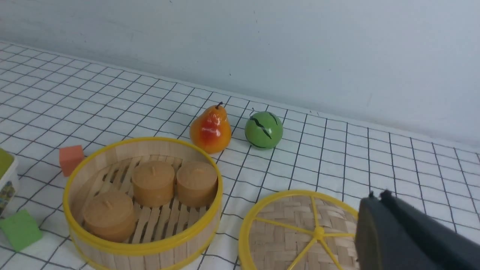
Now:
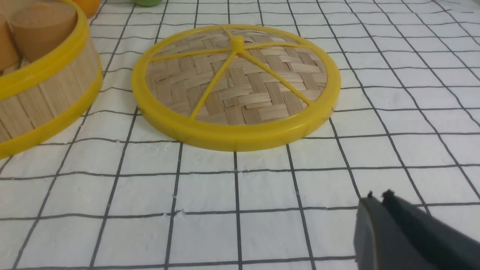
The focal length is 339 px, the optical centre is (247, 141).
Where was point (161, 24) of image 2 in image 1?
[266, 172]
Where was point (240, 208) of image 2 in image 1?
out of view
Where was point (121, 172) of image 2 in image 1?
out of view
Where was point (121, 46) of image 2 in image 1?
[236, 188]
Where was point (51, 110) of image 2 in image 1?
[187, 253]
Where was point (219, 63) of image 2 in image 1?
[302, 244]
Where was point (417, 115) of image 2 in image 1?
out of view
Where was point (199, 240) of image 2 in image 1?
out of view
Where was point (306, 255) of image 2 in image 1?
out of view
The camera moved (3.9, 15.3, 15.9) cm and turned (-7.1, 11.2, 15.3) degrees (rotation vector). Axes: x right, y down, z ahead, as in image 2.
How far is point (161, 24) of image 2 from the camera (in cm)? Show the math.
Match in image 1: (266, 172)
Lens distortion: small
Corrected for the turn = (266, 172) rotated by (7.1, -11.2, -15.3) degrees = (202, 133)
Shift in y = 133 - 24 = 109 px
Pixels from centre = 133 - 141 = -8 px
Depth = (focal length * move down - pixels from centre * move ahead) / shift = (339 * 15.3 - (-8) * 15.9) / 109 = (5186.7 - (-127.2)) / 109 = 5313.9 / 109 = 48.8 cm
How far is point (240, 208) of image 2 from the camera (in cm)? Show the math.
Match in image 1: out of view, so can't triangulate
Depth: about 25.9 cm
